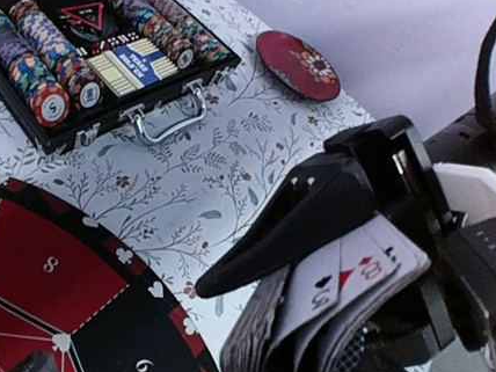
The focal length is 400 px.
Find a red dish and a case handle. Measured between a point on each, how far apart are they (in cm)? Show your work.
Red dish: pixel (296, 63), depth ≈ 62.2 cm
Case handle: pixel (136, 117), depth ≈ 39.4 cm
Gap across the image ≈ 25.3 cm
Depth gap = 62.2 - 39.4 = 22.8 cm
Straight-line distance = √(gap across the image² + depth gap²) = √(25.3² + 22.8²) = 34.1 cm
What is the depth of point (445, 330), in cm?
13.4
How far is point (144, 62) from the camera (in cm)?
44.0
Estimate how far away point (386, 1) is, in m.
0.585
